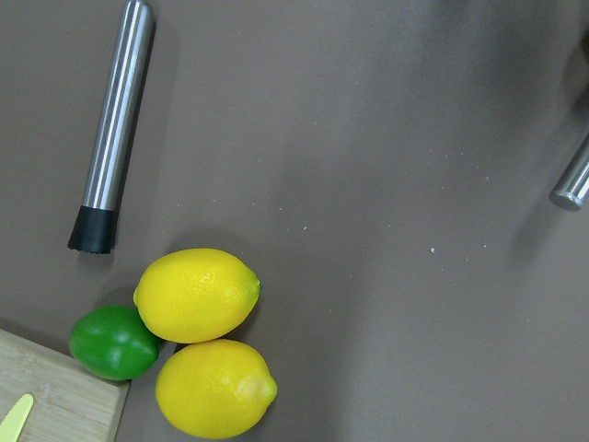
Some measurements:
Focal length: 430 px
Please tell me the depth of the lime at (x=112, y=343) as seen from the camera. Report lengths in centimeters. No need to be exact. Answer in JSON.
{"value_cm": 30}
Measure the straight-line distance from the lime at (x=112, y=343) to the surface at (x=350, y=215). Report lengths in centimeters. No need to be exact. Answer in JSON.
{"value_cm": 20}
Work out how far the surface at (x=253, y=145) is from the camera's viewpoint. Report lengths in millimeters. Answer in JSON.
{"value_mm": 341}
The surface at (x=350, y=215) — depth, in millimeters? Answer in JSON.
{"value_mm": 328}
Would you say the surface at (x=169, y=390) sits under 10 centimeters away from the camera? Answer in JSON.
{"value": false}
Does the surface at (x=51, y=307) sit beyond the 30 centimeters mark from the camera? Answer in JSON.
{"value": true}
